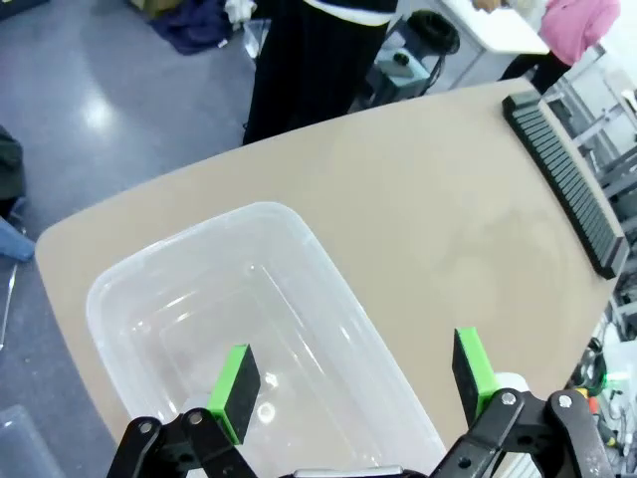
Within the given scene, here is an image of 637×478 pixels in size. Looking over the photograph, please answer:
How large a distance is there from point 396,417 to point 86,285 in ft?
1.163

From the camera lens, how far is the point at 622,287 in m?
2.122

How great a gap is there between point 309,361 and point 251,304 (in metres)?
0.090

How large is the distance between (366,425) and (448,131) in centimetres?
51.3

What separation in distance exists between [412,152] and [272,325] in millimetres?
356

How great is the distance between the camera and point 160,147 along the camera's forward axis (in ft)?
4.601

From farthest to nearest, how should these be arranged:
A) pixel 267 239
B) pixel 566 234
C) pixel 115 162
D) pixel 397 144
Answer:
pixel 115 162 > pixel 566 234 > pixel 397 144 > pixel 267 239

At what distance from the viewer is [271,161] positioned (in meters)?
0.461

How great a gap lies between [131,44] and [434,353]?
199.5 cm

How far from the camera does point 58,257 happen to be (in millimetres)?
328

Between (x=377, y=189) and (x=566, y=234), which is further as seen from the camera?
(x=566, y=234)

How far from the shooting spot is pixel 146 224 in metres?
0.378

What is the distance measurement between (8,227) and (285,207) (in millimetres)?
1119

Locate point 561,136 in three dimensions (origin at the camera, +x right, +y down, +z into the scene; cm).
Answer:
(65.9, -29.1, 79.4)

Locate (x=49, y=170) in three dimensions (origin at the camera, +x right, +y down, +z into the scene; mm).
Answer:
(-1126, -307, 1189)

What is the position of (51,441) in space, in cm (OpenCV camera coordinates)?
(-93.5, 68.9, 86.8)

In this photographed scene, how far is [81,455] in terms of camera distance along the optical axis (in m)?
0.897

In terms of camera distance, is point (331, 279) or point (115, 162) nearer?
point (331, 279)

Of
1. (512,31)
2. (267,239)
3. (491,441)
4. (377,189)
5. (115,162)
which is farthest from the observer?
(115,162)

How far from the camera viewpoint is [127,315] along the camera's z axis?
0.330 metres

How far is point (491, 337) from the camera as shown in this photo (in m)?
0.487

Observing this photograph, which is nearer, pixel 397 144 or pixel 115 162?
pixel 397 144

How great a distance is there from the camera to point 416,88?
1433 mm
